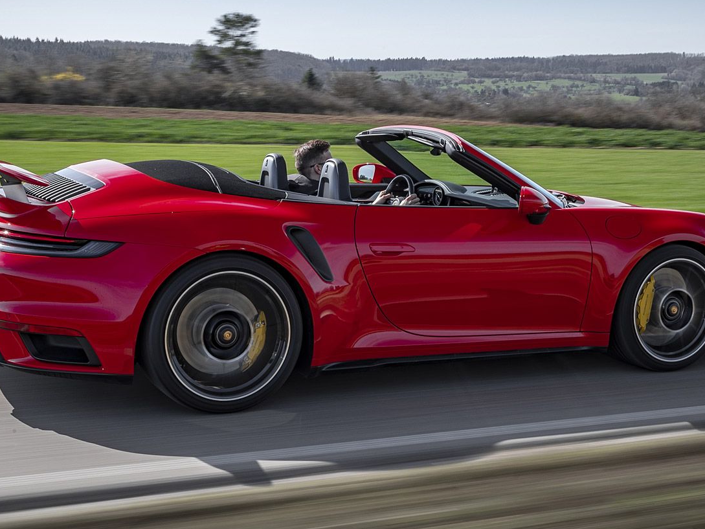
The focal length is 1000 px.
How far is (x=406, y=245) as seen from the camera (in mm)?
4552

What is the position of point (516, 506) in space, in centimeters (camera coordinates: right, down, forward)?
(57, 83, 344)

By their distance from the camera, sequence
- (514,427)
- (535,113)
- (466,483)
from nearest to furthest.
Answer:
1. (466,483)
2. (514,427)
3. (535,113)

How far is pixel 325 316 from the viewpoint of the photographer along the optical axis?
4426mm

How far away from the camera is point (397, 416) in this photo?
14.6 feet

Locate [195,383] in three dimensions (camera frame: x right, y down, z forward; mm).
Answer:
(-672, 511, 4338)

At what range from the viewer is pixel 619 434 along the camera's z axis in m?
4.22

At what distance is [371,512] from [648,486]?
104cm

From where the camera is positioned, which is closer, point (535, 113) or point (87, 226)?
point (87, 226)

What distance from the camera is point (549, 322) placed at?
4.89m

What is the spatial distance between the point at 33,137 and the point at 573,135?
14224 mm

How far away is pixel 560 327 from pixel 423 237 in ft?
2.93

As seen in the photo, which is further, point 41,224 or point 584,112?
point 584,112

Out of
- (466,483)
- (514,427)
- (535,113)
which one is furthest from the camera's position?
(535,113)

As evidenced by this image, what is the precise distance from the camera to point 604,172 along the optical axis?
1901 centimetres

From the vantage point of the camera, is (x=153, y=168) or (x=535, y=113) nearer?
(x=153, y=168)

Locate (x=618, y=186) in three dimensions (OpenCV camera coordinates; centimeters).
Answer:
(448, -131, 1672)

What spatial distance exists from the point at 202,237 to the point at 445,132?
1.53 metres

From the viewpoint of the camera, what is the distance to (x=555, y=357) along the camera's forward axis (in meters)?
5.47

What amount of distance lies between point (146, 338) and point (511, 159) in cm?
1758

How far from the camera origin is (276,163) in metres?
5.20

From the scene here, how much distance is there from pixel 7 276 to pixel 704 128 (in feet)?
113

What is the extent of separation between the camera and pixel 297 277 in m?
4.37
